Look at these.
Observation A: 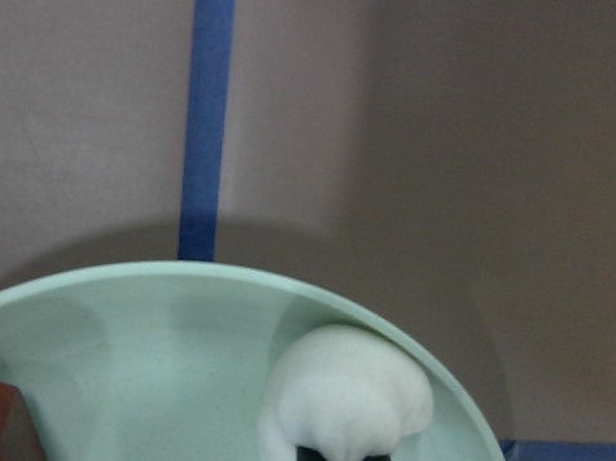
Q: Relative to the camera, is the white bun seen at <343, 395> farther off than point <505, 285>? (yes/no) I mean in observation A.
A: no
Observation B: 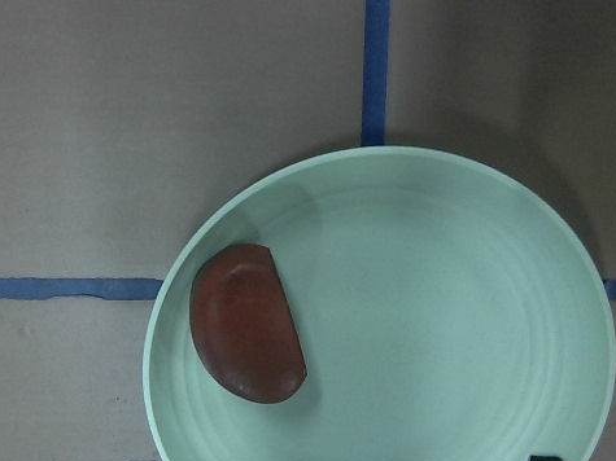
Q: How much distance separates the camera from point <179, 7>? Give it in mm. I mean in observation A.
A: Depth: 155 mm.
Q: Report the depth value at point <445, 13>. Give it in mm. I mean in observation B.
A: Approximately 248 mm.
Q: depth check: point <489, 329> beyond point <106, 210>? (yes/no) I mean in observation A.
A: yes
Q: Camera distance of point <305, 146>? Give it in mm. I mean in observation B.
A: Estimated at 256 mm.
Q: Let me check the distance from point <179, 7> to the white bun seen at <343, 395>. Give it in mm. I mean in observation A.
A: Close to 106 mm.
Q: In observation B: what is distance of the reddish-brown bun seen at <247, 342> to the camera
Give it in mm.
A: It's 228 mm away.
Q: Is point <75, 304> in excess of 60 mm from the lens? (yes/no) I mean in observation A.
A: yes
